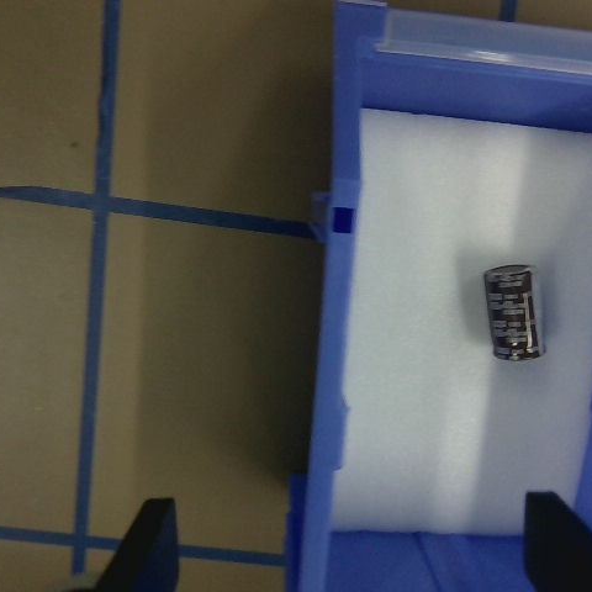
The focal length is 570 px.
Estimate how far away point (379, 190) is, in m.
0.36
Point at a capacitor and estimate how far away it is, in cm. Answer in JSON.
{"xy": [511, 284], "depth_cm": 35.0}
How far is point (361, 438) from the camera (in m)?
0.39
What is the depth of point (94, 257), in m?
0.36
